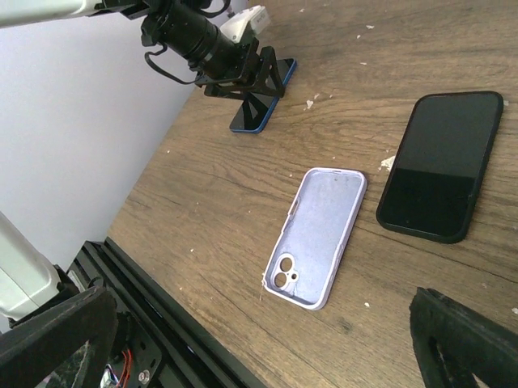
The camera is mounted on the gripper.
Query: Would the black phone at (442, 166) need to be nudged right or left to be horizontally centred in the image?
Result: left
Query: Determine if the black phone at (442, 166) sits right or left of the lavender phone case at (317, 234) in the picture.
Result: right
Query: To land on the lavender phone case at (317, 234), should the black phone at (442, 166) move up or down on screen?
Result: down
